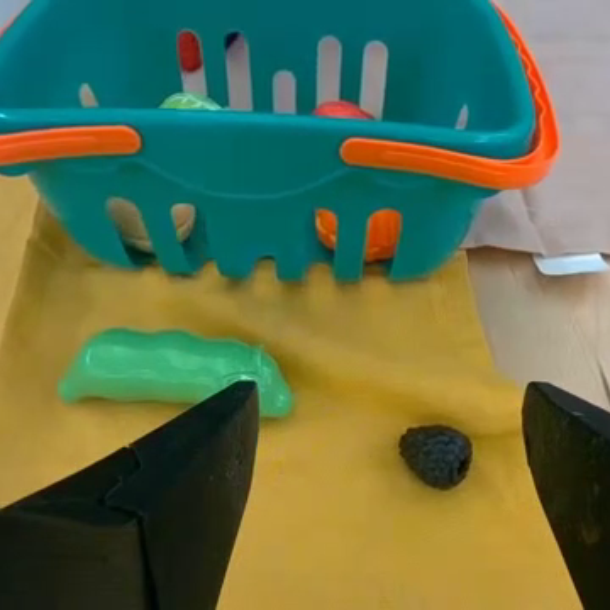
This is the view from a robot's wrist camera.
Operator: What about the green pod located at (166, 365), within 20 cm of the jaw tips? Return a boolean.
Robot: True
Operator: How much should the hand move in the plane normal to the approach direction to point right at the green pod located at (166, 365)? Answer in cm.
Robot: The gripper should go 7.9 cm left and 3.6 cm down.
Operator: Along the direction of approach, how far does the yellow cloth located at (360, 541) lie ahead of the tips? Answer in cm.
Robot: Something like 6.0 cm.
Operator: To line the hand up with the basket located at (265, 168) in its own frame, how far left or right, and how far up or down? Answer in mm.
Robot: The sideways and vertical offset from the gripper's axis to the basket located at (265, 168) is 37 mm left and 37 mm up.
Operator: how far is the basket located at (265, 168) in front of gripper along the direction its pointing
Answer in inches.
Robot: About 3.8 in, forward only.
